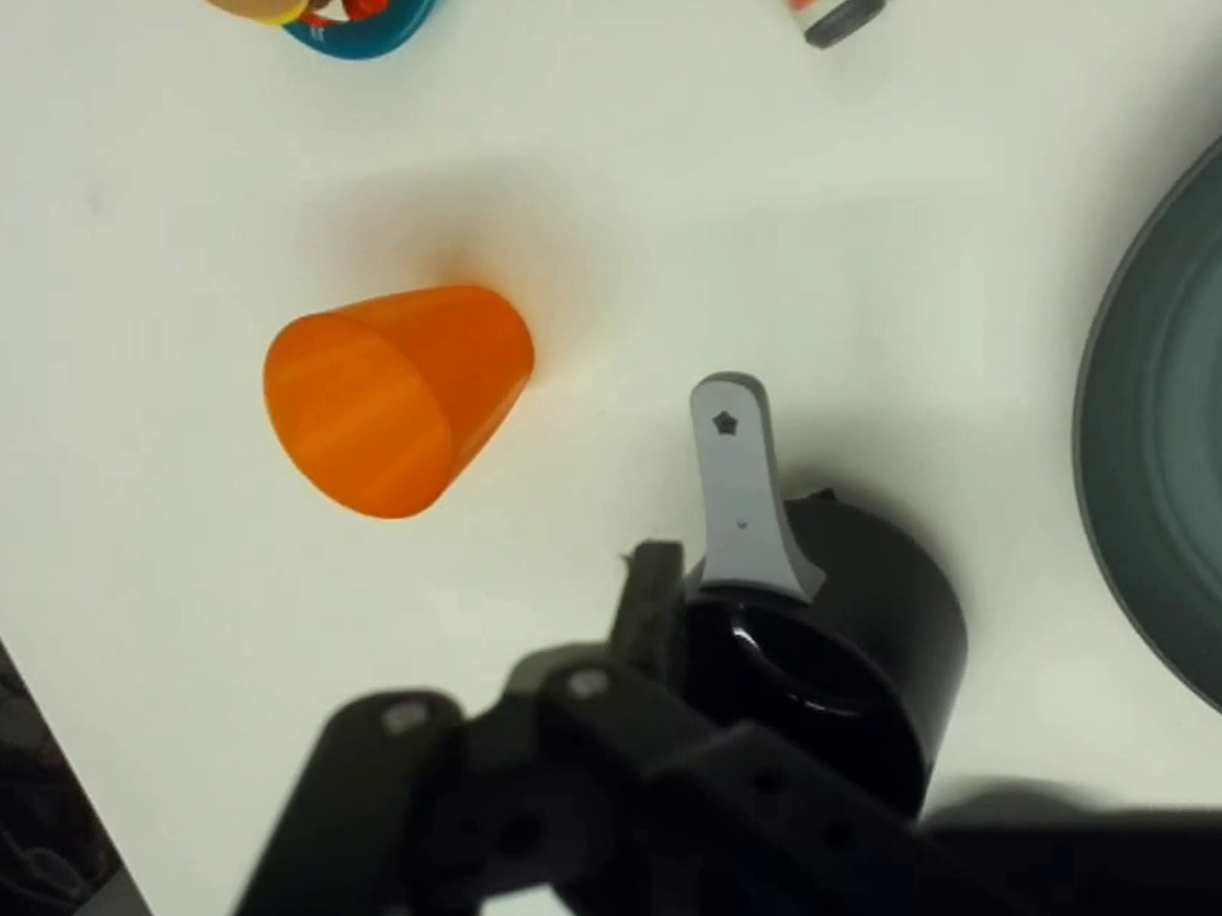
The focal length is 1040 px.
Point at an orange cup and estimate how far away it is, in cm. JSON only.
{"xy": [365, 432], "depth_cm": 40.8}
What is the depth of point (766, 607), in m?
0.328
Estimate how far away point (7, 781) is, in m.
2.487
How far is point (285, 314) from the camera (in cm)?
46.1
